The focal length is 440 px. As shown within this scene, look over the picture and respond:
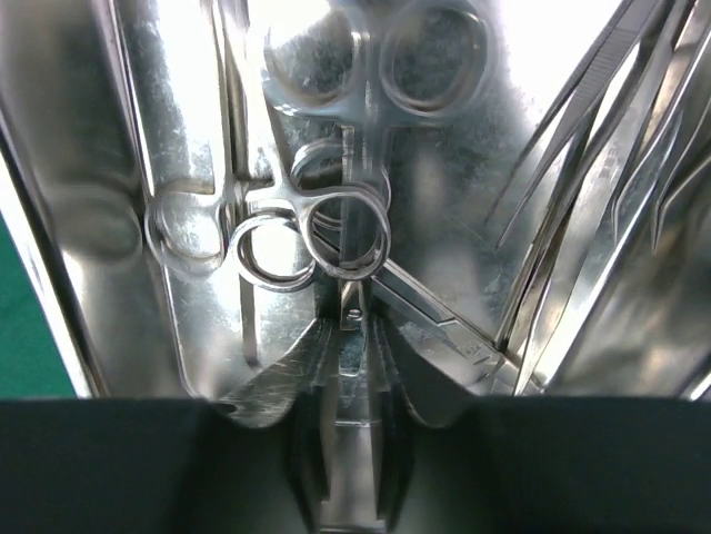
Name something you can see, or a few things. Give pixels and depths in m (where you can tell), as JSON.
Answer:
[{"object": "silver ring-handled instrument", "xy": [347, 236]}, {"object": "tray", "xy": [67, 167], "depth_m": 0.114}]

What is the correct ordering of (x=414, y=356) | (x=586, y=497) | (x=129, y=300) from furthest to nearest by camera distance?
(x=129, y=300) > (x=414, y=356) > (x=586, y=497)

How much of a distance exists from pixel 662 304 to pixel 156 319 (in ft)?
0.558

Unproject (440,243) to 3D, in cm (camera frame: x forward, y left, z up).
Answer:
(13.2, -2.6, 0.7)

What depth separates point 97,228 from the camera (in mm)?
124

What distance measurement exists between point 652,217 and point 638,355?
0.061 m

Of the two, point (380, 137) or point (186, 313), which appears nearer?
point (380, 137)

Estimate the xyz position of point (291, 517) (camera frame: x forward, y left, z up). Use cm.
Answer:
(7.0, 1.0, -4.1)

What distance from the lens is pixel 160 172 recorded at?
116 millimetres

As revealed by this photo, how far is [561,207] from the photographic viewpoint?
12.5 centimetres

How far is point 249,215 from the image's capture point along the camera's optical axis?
12.3 cm

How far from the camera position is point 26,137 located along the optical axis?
0.356 feet

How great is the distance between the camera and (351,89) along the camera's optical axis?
104 millimetres

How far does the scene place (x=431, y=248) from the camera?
133 millimetres

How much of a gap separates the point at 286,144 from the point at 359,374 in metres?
0.079

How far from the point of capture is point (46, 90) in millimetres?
103

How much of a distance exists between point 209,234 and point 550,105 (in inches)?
3.85

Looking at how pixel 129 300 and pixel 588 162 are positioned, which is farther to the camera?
pixel 129 300
